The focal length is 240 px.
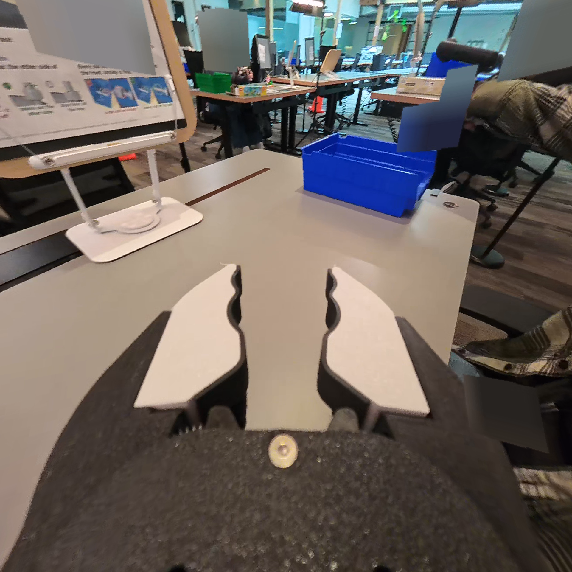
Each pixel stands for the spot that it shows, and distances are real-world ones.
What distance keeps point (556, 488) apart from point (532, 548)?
0.26 meters

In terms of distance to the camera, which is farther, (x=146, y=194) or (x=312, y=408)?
(x=146, y=194)

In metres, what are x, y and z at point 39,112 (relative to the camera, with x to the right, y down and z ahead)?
(-0.319, -0.225, 0.310)

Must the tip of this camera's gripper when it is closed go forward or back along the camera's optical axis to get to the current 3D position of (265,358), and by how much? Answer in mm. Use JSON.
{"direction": "forward", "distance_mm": 152}

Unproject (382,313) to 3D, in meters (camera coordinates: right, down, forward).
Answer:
(0.038, 0.011, 0.093)

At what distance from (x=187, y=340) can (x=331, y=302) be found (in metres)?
0.06

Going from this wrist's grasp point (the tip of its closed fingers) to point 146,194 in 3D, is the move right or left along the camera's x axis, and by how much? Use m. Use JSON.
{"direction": "left", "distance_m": 0.354}

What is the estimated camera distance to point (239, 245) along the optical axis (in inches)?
18.37

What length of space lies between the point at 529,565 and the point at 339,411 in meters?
0.04

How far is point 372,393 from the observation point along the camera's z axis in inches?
2.56

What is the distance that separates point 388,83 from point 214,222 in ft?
20.50

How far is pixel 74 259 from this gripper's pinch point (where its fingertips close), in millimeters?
462

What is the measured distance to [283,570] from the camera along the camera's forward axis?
36 millimetres

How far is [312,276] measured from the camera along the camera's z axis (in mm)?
407

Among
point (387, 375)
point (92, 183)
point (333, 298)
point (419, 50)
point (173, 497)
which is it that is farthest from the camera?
point (419, 50)

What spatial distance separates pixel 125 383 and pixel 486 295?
1.894ft

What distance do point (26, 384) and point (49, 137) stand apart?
316 mm

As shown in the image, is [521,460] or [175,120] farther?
[175,120]

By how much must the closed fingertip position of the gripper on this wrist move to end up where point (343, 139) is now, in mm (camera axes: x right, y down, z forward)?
(169, -422, 564)

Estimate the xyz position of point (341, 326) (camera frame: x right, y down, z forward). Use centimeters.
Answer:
(2.0, 1.5, 8.7)

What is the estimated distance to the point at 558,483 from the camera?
190mm

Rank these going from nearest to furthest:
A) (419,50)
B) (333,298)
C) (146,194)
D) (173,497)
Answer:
(173,497), (333,298), (146,194), (419,50)

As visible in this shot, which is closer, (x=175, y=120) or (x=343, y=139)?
(x=175, y=120)

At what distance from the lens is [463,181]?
86.99 inches

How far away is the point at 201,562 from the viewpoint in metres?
0.04

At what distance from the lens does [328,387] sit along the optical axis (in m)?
0.07

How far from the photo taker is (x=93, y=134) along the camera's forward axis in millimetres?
358
